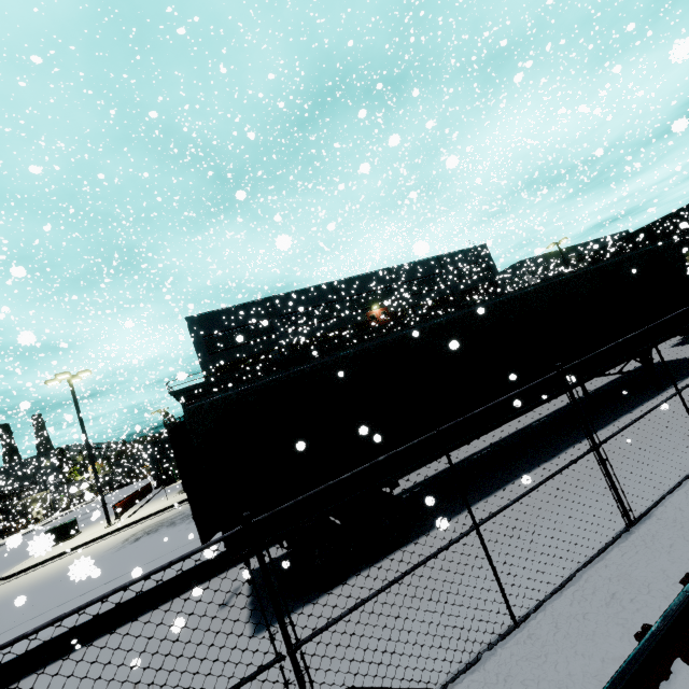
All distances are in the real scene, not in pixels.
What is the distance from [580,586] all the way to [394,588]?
283cm

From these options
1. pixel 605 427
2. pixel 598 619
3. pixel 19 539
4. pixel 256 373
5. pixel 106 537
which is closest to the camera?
pixel 598 619

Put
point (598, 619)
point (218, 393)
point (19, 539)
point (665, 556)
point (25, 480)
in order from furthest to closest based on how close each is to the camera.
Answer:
point (25, 480) > point (218, 393) > point (19, 539) > point (665, 556) > point (598, 619)

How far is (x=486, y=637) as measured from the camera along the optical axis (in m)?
3.50

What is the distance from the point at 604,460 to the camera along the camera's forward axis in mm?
4332

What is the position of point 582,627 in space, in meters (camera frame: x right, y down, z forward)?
(2.14, 2.53, 3.09)

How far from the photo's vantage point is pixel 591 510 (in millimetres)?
4922

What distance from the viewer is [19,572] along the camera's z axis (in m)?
17.8

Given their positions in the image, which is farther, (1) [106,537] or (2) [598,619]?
(1) [106,537]

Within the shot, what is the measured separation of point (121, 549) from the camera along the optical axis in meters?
14.9

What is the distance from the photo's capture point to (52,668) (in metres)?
7.15

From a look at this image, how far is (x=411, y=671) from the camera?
345cm

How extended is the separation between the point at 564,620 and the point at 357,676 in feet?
7.13

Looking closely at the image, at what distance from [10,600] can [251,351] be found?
79.5 feet

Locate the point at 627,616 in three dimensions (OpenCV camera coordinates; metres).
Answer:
(2.45, 2.36, 2.99)

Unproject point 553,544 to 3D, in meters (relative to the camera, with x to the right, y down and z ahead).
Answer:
(2.74, 2.62, 4.51)

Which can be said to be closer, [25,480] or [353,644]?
[353,644]

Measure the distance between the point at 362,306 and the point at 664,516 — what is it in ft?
123

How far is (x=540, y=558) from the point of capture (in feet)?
14.3

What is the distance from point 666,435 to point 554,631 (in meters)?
5.97

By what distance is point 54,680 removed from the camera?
21.7 feet

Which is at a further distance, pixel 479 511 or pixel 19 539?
pixel 479 511

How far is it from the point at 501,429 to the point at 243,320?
29.5m
